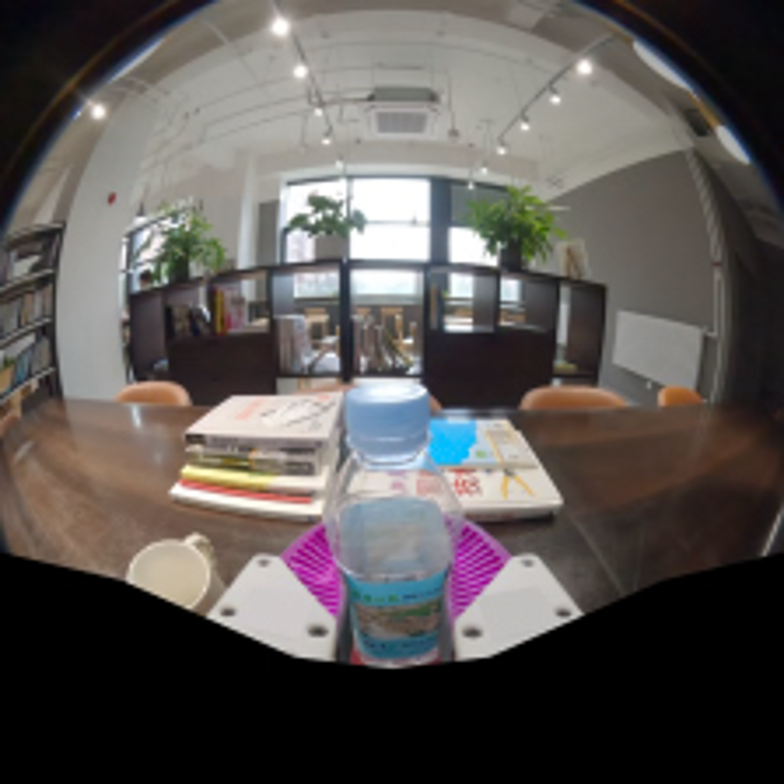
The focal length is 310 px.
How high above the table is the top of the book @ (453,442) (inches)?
1.5 inches
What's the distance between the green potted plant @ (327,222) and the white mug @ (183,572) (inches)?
69.7 inches
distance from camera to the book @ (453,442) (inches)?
19.0 inches
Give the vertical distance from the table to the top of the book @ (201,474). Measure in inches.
1.4 inches
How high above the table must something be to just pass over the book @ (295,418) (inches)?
3.3 inches
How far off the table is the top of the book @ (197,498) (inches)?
0.7 inches
